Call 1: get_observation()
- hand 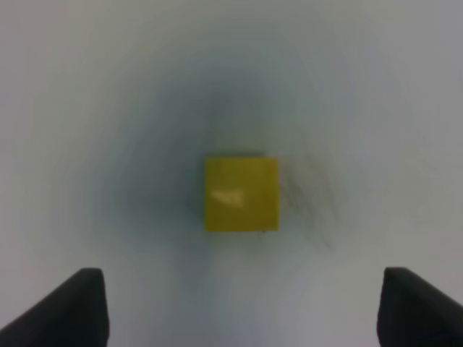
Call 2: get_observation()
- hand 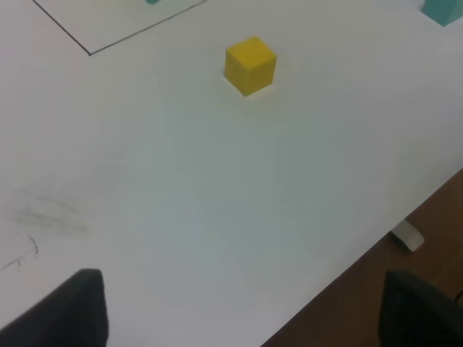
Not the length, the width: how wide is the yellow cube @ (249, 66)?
About 59 mm, judging by the image.
